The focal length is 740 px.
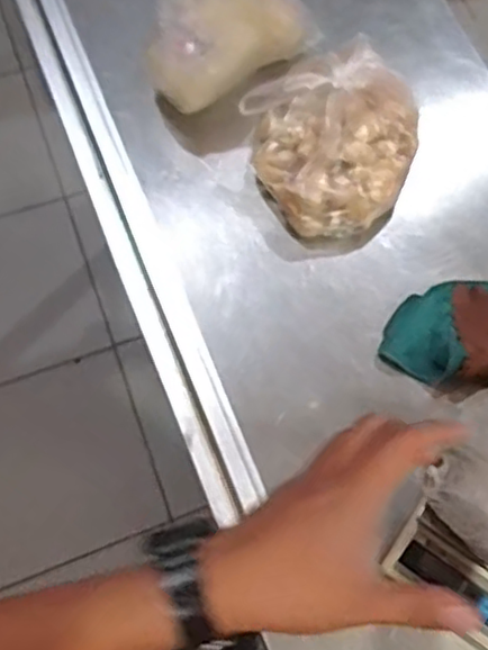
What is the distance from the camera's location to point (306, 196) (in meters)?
0.817

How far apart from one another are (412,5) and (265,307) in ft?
1.591

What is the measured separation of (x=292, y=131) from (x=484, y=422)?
0.407 meters

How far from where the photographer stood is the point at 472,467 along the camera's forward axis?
62.7 cm

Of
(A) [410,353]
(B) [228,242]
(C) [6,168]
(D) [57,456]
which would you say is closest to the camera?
(A) [410,353]

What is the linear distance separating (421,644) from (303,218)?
45.6 cm

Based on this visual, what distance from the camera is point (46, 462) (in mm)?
1558

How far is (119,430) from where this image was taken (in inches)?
61.51

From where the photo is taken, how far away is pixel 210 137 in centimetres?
90.9

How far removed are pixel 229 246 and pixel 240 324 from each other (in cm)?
9.9

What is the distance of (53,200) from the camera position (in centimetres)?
172.7

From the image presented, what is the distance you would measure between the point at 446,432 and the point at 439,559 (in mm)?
323

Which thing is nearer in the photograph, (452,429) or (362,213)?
(452,429)

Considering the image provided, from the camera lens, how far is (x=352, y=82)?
2.585 ft

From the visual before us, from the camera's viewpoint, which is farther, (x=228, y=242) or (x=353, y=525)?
(x=228, y=242)

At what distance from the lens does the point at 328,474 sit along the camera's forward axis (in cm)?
42.1

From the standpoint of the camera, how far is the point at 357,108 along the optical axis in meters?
0.842

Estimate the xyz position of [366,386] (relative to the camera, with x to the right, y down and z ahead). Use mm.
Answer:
(133, 67, 798)

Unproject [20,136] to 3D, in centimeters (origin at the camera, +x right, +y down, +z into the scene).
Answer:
(-52.0, -44.3, 177.4)

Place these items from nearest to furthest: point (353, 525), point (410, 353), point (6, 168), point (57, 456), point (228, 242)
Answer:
point (353, 525), point (410, 353), point (228, 242), point (57, 456), point (6, 168)

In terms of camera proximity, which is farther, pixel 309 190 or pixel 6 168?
pixel 6 168

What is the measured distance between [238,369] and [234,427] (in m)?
0.072

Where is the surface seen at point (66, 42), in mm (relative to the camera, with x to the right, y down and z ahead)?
(-220, -354, 936)
